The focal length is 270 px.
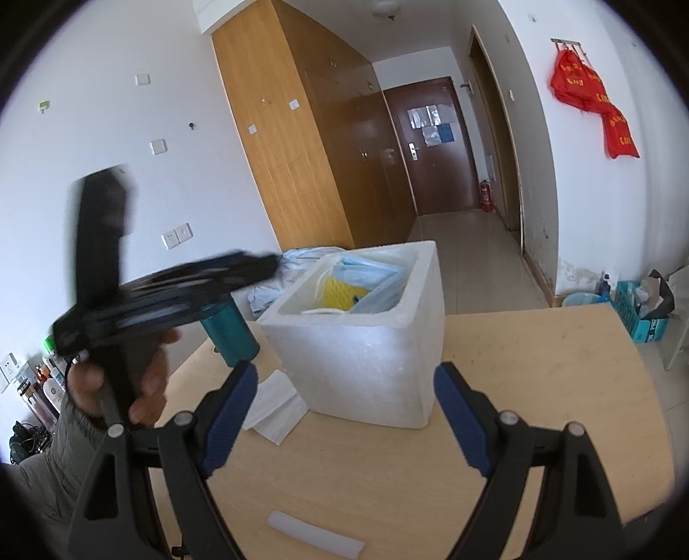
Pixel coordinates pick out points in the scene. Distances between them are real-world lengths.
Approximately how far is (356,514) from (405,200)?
3489 millimetres

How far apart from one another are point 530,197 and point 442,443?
6.248 ft

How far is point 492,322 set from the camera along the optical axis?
38.7 centimetres

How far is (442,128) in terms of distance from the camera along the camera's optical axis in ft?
9.89

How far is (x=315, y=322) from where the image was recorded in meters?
0.24

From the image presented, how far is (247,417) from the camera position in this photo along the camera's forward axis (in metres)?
0.36

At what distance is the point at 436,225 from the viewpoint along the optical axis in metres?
3.31

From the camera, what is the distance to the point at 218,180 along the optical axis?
1.41 meters

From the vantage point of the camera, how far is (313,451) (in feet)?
0.95

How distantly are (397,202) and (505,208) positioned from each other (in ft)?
4.11

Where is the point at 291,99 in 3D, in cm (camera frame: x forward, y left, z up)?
(129.0, 33.1, 120.5)

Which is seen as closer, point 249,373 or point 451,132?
point 249,373

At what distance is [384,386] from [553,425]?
211mm

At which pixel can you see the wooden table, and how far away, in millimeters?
(538, 388), 252 millimeters

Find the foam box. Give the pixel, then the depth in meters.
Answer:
(366,353), 0.232 meters

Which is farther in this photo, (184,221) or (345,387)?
(184,221)

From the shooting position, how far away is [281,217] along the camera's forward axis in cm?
178.0

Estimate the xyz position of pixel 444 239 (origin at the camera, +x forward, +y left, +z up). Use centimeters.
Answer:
(278.9, -112.0, 60.7)

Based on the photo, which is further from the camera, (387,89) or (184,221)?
(387,89)

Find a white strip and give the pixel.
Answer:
[315,534]
